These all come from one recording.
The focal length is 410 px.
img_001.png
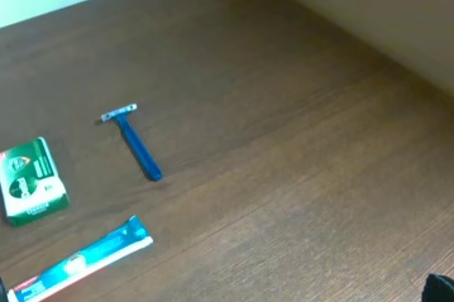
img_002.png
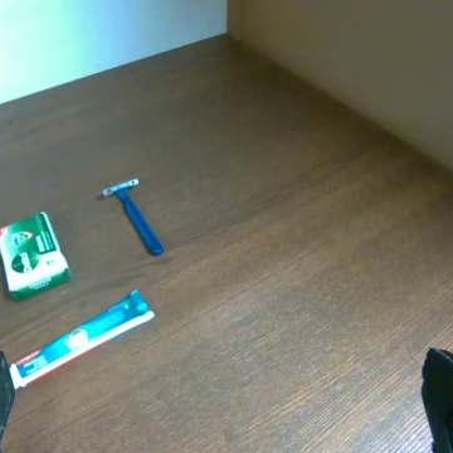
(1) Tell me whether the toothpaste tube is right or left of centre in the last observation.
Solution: left
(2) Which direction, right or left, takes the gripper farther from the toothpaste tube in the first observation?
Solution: right
